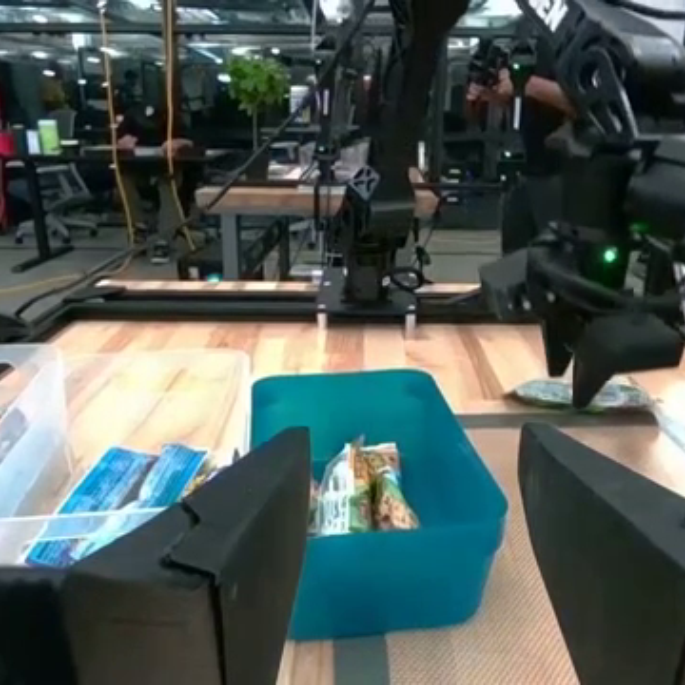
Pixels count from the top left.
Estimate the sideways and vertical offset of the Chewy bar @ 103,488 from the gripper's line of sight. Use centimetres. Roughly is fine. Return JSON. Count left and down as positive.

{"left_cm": 17, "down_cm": 15}

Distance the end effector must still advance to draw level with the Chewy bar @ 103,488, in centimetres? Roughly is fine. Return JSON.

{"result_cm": 22}

